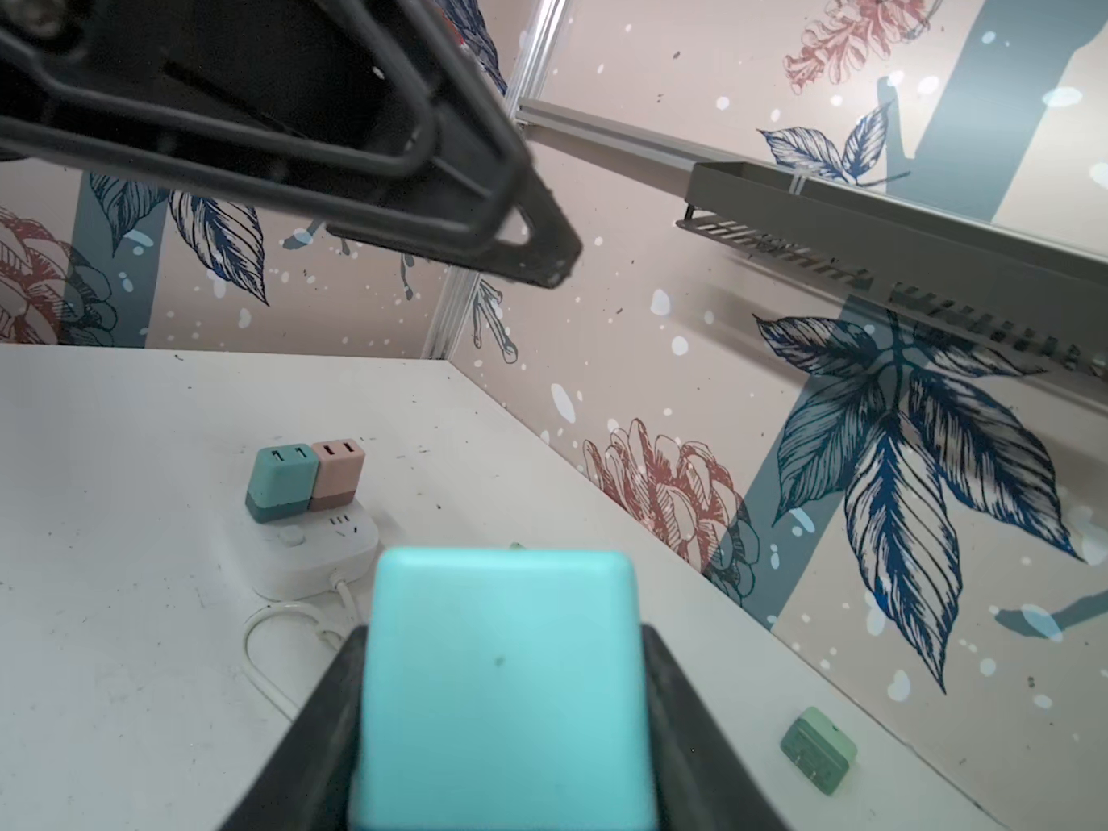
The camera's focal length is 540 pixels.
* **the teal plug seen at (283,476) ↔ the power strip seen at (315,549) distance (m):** 0.055
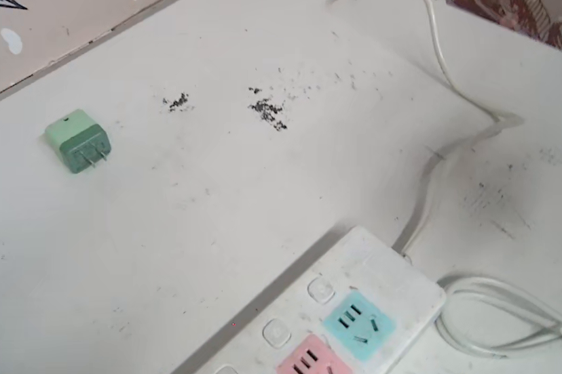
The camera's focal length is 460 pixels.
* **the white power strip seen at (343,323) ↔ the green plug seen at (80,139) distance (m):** 0.266
